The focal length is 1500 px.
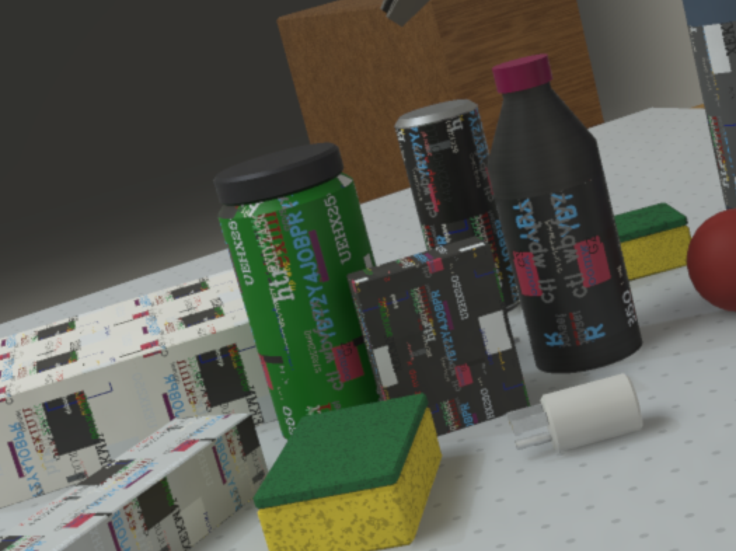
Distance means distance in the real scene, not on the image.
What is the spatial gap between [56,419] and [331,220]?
20.0 centimetres

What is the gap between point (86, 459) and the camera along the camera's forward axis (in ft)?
2.748

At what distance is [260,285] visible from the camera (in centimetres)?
76.6

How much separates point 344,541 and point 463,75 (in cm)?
112.6

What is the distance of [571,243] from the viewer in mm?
780

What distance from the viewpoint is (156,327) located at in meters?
0.889

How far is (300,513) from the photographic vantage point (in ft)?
2.099

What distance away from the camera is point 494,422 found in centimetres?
75.7

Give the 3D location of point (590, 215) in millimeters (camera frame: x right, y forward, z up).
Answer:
(116, 781, 31)

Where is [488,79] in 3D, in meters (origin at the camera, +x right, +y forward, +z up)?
(0.138, 1.718, 0.224)

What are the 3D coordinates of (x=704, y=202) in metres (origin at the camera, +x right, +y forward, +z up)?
(0.246, 1.094, 0.053)

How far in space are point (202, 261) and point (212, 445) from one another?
0.676 metres

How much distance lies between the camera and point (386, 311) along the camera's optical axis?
2.433 ft

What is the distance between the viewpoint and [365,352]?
0.774m

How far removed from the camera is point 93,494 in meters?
0.689
